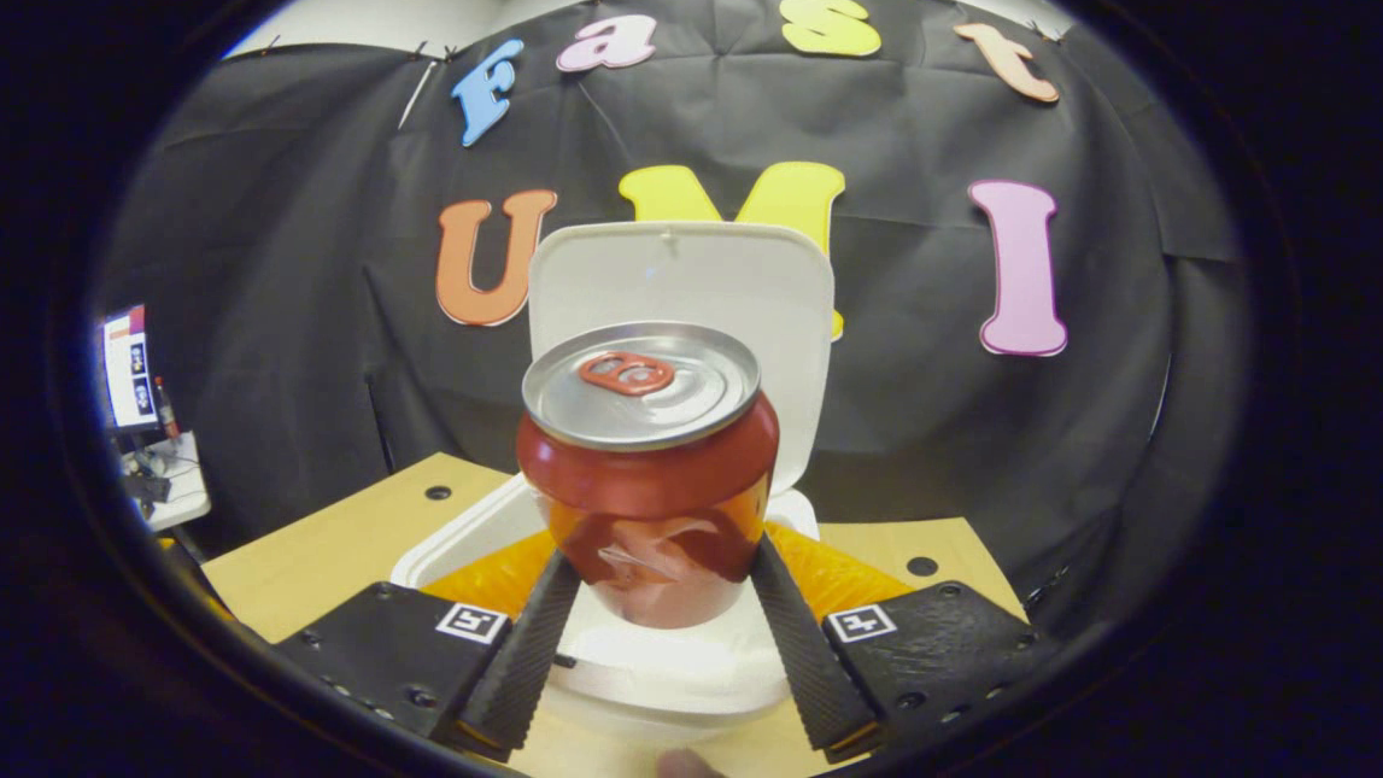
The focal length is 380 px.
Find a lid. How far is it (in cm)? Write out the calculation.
Position in the image: (642, 384)
Endpoints: (522, 385), (757, 385)
Size in the image = 757 - 522 = 235 px
True size: about 5.5 cm
Depth = focal length * true size / size in the image = 380 * 5.5 / 235 = 8.9 cm
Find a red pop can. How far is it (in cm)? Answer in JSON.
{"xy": [646, 438], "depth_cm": 7.2}
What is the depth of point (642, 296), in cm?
22.6
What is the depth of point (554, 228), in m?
0.62
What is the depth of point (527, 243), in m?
0.64
